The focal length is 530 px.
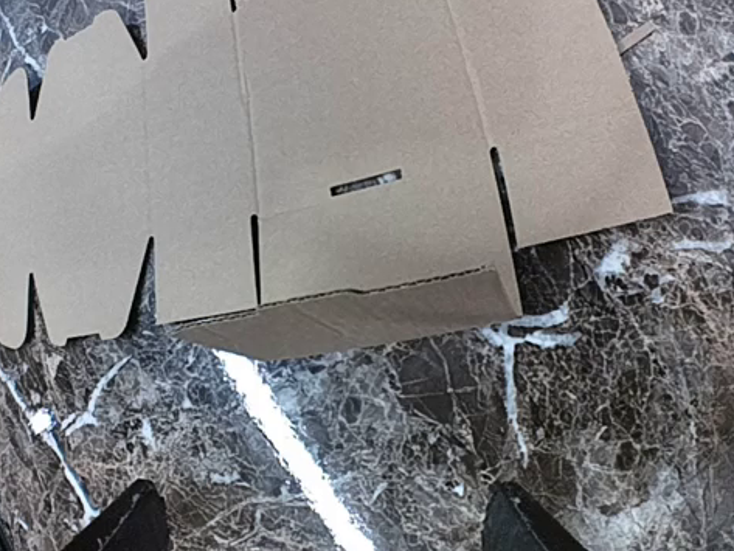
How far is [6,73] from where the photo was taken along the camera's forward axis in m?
0.311

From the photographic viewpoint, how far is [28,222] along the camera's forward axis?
280 mm

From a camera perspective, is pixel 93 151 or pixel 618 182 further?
pixel 93 151

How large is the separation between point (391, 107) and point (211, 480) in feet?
0.590

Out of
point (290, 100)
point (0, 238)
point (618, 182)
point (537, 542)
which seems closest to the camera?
point (537, 542)

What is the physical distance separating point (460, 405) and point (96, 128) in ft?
0.789

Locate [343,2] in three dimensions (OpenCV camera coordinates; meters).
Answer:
(-0.009, -0.124, 0.219)

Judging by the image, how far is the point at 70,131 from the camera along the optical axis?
0.274 meters

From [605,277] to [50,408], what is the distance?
288 millimetres

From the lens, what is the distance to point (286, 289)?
21.6cm

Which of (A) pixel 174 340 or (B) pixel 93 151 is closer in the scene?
(A) pixel 174 340

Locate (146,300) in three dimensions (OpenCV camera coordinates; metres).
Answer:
(-0.106, 0.013, 0.242)

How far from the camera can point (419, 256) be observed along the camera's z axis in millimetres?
200

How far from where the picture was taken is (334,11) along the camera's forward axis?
0.220 metres

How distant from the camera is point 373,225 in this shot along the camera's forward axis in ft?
0.678

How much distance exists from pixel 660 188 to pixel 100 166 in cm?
27.0

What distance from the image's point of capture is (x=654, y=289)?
17.1cm

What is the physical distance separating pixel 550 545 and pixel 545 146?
0.492 feet

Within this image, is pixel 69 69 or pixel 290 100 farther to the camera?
pixel 69 69

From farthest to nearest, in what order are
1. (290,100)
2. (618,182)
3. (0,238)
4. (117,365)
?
1. (0,238)
2. (117,365)
3. (290,100)
4. (618,182)

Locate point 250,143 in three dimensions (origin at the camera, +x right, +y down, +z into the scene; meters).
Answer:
(-0.052, -0.059, 0.229)

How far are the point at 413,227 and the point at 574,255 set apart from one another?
6.1 cm

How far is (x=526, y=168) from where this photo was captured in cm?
18.9
